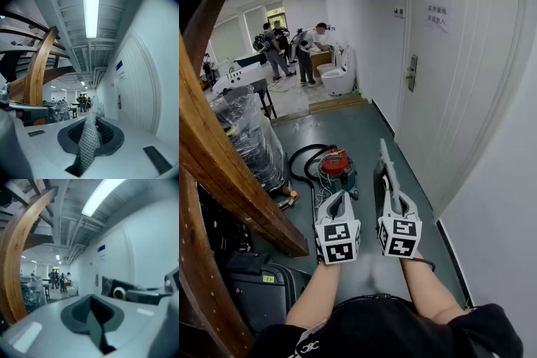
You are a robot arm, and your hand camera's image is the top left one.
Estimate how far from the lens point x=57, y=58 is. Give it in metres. Point x=57, y=58 sits about 2.715 metres away.
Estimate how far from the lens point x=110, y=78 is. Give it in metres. Point x=110, y=78 sits about 1.652 metres away.
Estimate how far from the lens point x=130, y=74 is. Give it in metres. Point x=130, y=74 sits about 0.704 metres away.
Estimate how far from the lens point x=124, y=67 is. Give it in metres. Point x=124, y=67 sits about 0.846 metres away.
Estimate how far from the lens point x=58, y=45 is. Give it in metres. Point x=58, y=45 sits about 0.801 metres away.
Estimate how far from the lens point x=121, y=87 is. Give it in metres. Point x=121, y=87 sits about 1.034 metres away.
